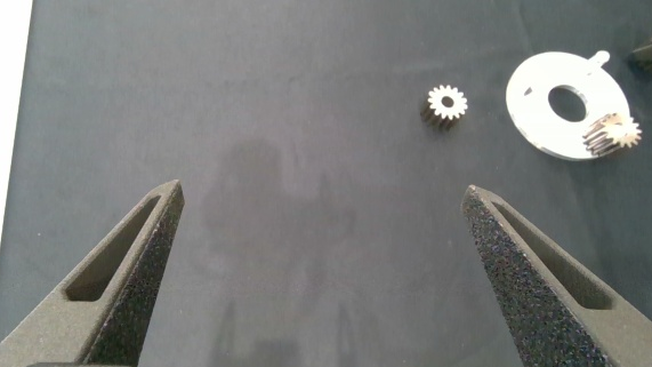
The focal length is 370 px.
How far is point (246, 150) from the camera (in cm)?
39.5
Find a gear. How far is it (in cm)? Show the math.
Pixel: (445, 104)
Edge pixels: (435, 126), (454, 88)
Apparent size = sqrt((454 - 435)**2 + (126 - 88)**2) = 42 px
Physical size ~ 4.5 cm
Depth = focal length * physical size / apparent size = 370 * 4.5 / 42 = 39.6 cm
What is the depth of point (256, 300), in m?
0.35
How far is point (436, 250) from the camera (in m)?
0.37
